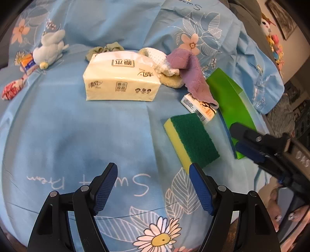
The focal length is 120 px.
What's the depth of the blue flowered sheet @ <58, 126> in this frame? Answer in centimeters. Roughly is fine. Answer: Roughly 13cm.
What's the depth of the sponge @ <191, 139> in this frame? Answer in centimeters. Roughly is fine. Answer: Roughly 17cm.
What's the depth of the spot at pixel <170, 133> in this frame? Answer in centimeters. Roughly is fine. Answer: Roughly 18cm.
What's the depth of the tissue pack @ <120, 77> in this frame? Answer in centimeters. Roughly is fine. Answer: Roughly 16cm.
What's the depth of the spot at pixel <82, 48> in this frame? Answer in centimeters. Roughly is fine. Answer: Roughly 25cm.
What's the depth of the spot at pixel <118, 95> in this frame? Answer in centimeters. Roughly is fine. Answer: Roughly 19cm.
